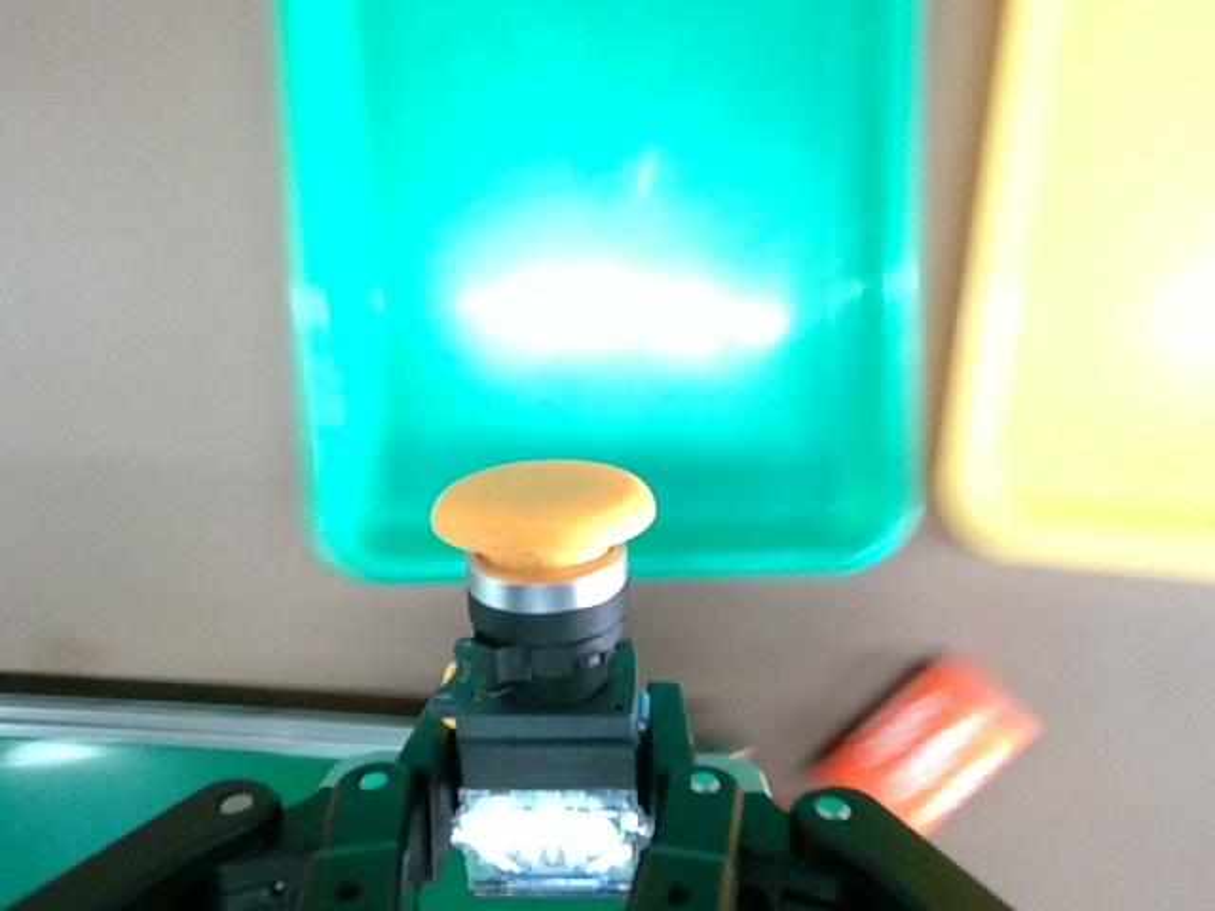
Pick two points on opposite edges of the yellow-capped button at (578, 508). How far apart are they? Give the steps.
True span ~ 3.9 cm
Endpoints: (446, 542), (650, 490)
Span in the image = sqrt((650 - 446)**2 + (542 - 490)**2) = 211 px
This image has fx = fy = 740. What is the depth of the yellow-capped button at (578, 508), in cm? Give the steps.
Distance = focal length * true span / span in the image = 740 * 3.9 / 211 = 13.7 cm
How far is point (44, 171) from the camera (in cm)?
31.8
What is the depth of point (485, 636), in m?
0.13
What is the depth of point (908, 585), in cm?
33.1
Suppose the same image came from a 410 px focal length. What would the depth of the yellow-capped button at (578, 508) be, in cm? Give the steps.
Distance = focal length * true span / span in the image = 410 * 3.9 / 211 = 7.6 cm
